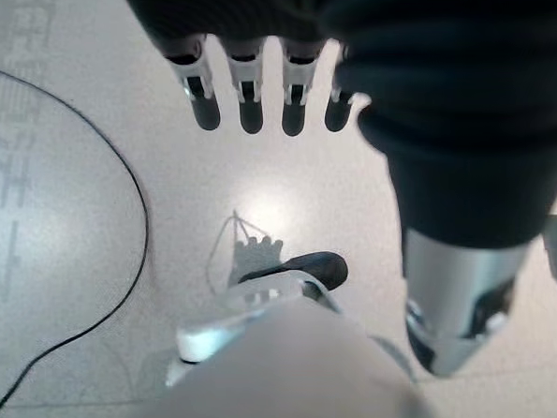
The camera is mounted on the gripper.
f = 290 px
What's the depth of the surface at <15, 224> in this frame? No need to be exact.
51 centimetres
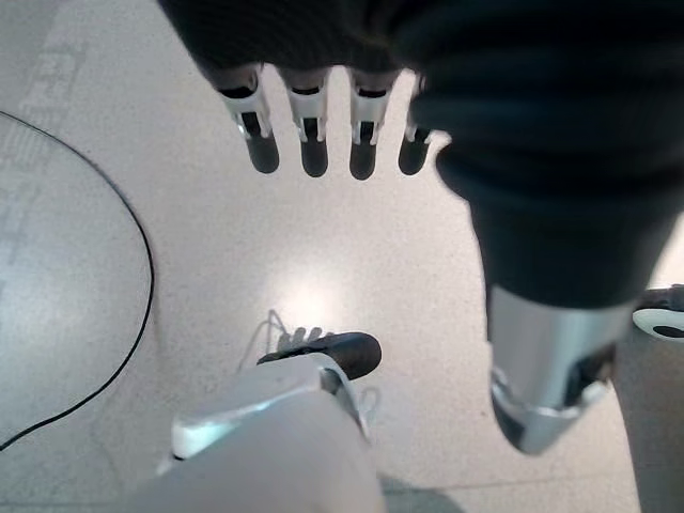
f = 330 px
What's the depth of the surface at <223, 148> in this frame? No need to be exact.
61 centimetres
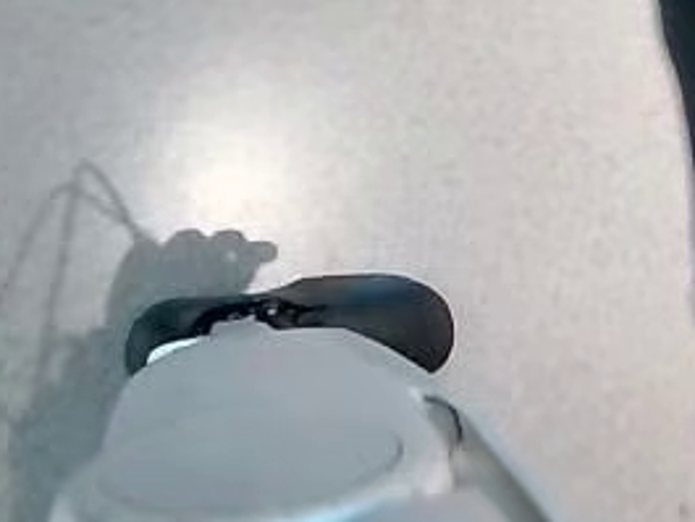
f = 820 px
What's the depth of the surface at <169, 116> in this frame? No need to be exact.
52 centimetres
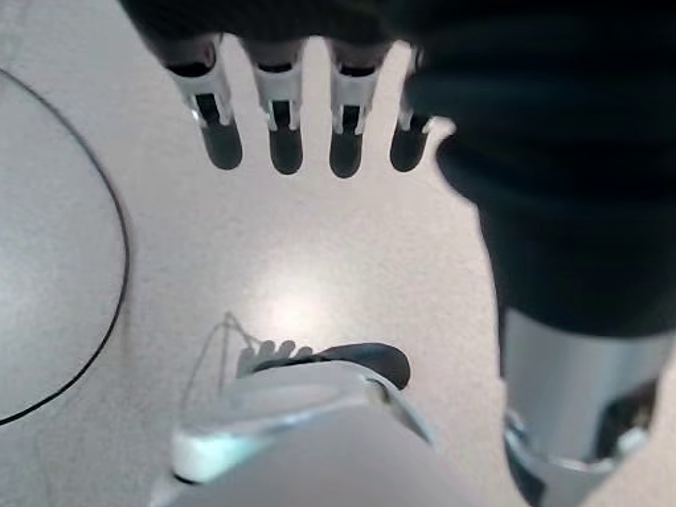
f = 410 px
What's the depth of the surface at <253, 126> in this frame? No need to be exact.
60 centimetres
